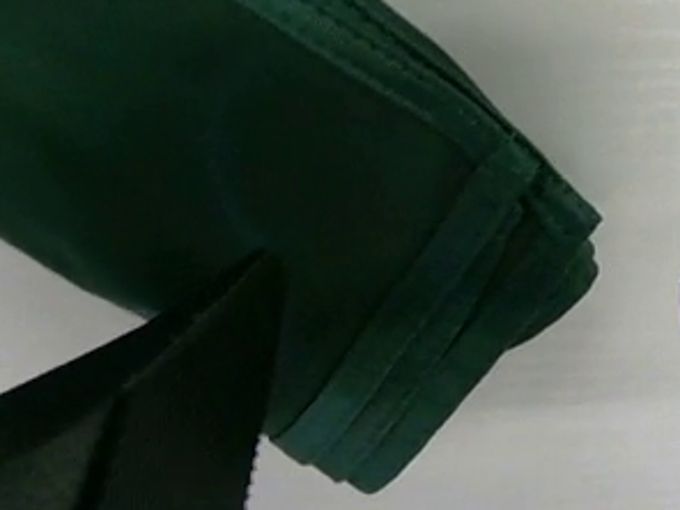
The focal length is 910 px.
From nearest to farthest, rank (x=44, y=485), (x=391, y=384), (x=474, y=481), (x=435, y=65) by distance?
(x=44, y=485)
(x=435, y=65)
(x=391, y=384)
(x=474, y=481)

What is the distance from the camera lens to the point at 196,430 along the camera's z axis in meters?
0.115

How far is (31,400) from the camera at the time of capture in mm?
96

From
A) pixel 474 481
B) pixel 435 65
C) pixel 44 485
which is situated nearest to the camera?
pixel 44 485

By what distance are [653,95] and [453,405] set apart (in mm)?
71

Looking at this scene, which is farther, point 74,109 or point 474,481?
point 474,481

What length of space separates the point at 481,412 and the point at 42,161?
0.337 ft

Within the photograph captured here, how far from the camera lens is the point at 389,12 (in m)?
0.154

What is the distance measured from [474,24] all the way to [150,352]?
8.5 cm

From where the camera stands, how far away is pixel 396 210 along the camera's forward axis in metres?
0.166

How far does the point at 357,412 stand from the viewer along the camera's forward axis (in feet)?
0.592

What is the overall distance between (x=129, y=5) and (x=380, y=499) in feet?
0.406

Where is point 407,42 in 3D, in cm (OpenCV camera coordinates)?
(1.2, -3.7, 15.4)

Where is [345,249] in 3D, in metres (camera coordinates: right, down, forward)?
(0.002, -0.001, 0.171)

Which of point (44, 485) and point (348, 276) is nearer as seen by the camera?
point (44, 485)

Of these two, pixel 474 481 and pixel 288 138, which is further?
pixel 474 481

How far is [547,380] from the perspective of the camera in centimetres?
19.5

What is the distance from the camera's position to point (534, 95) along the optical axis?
6.43 inches

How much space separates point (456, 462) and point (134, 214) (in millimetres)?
90

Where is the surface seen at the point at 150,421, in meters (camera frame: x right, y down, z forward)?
(-0.019, 0.017, 0.101)

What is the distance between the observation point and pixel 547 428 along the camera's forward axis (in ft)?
0.660

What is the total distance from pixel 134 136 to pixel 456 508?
11.3 cm

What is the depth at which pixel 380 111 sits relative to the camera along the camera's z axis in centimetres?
15.8
